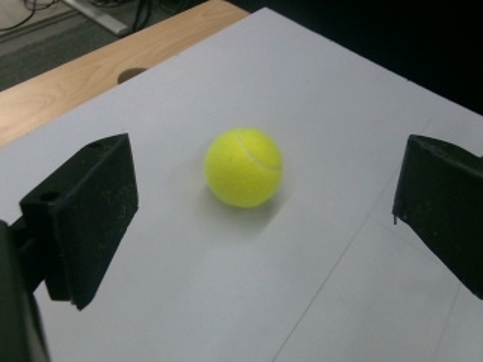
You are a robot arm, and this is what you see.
(1) Give me the width of the ball, please. Measure in centimeters.
Solution: 6.3
(2) What's the camera depth reading for the ball, in centimeters?
Solution: 25.0
